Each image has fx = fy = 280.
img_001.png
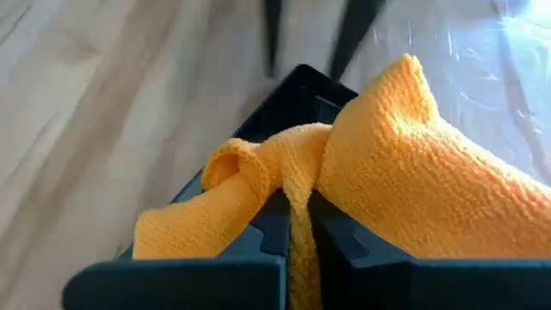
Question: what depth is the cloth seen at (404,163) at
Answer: Roughly 89 millimeters from the viewpoint.

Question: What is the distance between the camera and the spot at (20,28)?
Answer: I'd estimate 163 millimeters.

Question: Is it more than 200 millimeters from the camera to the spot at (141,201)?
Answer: no

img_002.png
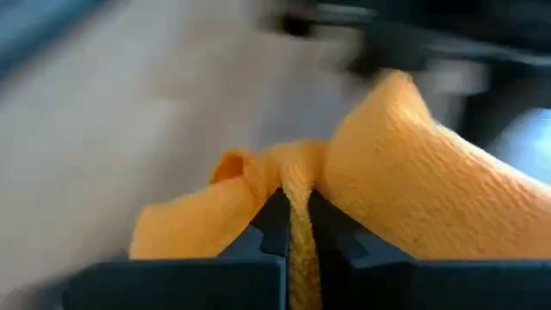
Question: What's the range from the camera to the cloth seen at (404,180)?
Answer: Depth: 93 millimeters.

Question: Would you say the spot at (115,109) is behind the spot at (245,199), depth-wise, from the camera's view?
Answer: yes

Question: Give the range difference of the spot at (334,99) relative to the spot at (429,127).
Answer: Around 90 millimeters, I think.

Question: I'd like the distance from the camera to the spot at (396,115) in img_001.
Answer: Estimated at 96 millimeters.

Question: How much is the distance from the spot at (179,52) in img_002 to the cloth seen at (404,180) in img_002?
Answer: The distance is about 165 millimeters.

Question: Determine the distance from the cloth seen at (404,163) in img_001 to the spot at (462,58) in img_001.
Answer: 128 millimeters or so.

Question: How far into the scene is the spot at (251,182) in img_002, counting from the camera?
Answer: The depth is 105 millimeters.

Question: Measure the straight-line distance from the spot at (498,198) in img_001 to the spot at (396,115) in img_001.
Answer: Just about 38 millimeters.

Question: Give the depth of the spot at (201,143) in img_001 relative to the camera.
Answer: Looks like 138 millimeters.

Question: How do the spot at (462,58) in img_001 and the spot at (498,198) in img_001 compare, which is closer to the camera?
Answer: The spot at (498,198) in img_001, it seems.

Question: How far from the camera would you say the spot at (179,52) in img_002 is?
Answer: The depth is 190 millimeters.

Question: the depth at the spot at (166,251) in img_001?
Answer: The camera is 93 millimeters from the spot at (166,251) in img_001.

